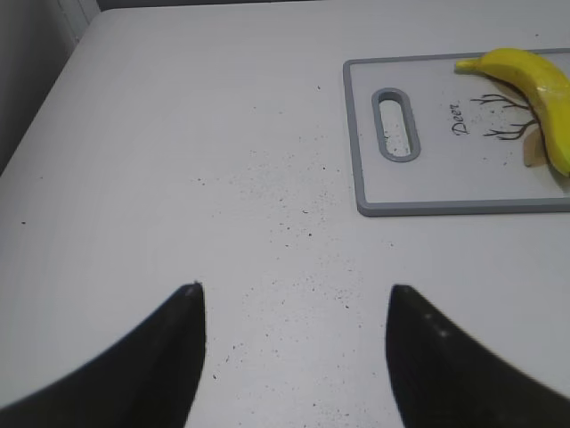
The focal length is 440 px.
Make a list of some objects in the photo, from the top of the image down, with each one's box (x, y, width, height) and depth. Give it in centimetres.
1. yellow banana: [455, 48, 115, 129], 43.0 cm
2. gray cutting board: [344, 54, 226, 163], 42.9 cm

